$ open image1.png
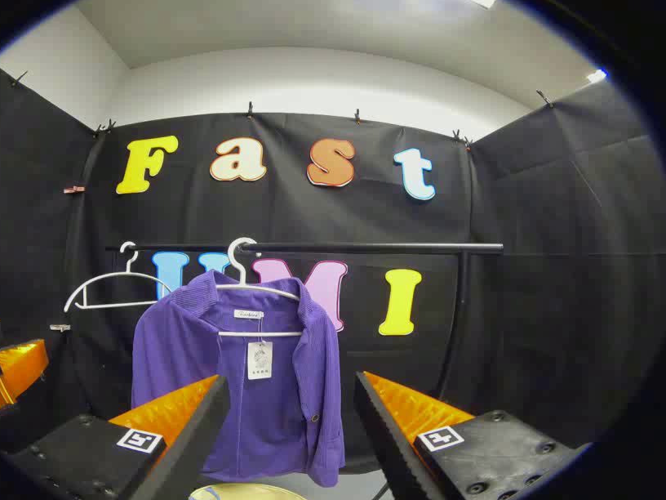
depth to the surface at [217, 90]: 106.7 cm
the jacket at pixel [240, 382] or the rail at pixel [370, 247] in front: The rail
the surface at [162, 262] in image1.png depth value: 82.2 cm
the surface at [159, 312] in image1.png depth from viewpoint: 34.8 cm
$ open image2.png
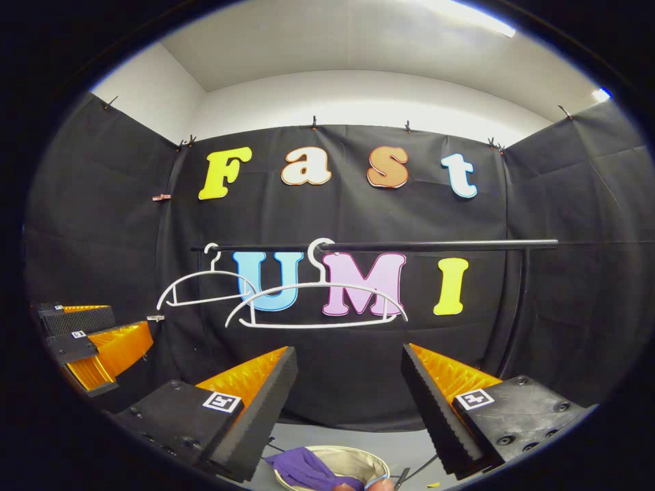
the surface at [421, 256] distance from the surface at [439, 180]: 43.2 cm
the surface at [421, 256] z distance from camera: 88.6 cm
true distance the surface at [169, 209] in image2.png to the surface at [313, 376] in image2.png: 117.4 cm
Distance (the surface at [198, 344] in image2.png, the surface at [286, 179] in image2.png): 100.9 cm
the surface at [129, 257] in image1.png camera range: 53.9 cm
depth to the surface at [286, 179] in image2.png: 94.8 cm
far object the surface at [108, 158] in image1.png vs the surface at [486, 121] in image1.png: The surface at [486, 121] in image1.png
